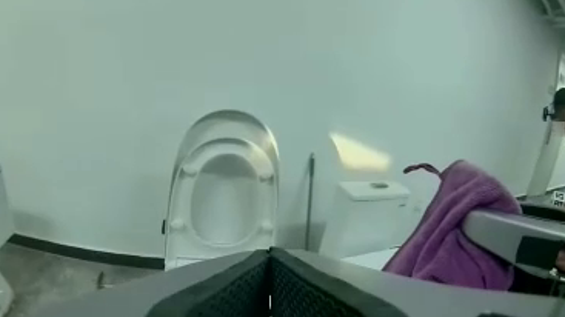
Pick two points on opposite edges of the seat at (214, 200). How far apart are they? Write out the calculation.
Real span ~ 36.6 cm
Edges: (170, 200), (276, 200)
Span in the image = 276 - 170 = 106 px
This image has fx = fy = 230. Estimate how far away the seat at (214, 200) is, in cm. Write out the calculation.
Distance = focal length * real span / span in the image = 230 * 36.6 / 106 = 79.4 cm
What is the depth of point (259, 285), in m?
0.094
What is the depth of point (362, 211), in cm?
92.0
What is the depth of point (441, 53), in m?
1.263
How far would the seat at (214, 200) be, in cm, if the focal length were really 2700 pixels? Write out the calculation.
Distance = focal length * real span / span in the image = 2700 * 36.6 / 106 = 932.3 cm
